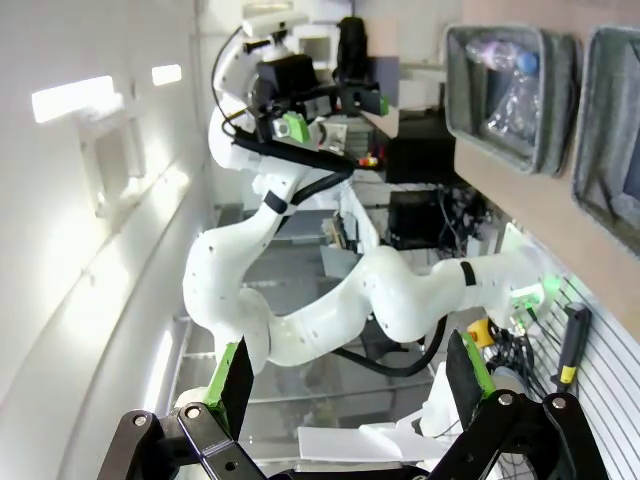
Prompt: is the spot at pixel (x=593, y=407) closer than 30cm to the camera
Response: No.

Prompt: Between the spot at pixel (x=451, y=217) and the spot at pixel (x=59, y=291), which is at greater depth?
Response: The spot at pixel (x=451, y=217).

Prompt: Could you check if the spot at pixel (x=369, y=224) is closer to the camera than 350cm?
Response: Yes.

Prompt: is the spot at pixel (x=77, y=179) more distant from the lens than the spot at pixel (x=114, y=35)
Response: No.

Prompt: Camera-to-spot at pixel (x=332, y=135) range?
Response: 198cm.

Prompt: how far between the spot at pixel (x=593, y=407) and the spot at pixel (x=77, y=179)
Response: 265cm.

